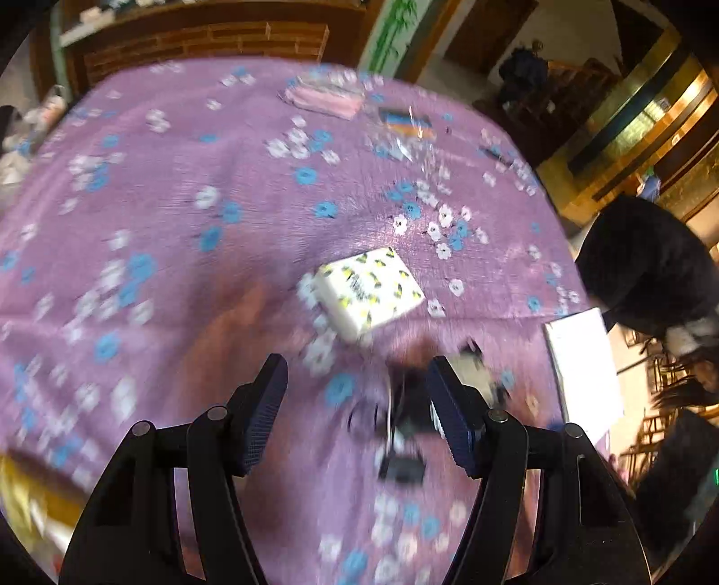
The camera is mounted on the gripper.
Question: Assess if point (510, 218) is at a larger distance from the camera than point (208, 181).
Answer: yes

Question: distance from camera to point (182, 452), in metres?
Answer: 0.060 m

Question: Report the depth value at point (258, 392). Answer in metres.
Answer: 0.087 m

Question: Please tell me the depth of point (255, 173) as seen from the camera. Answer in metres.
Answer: 0.234 m

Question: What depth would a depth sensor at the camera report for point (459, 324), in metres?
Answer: 0.235 m

